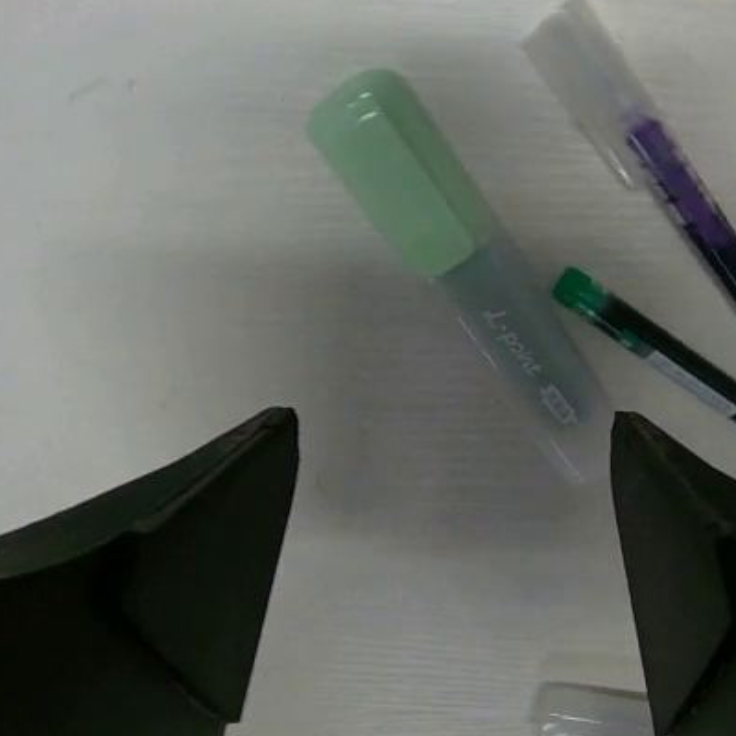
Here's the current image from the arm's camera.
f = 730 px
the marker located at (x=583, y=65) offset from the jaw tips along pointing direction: 69 millimeters
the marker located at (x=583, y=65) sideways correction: Right by 29 millimeters
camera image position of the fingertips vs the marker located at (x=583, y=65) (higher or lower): Lower
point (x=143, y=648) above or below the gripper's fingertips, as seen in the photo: Below
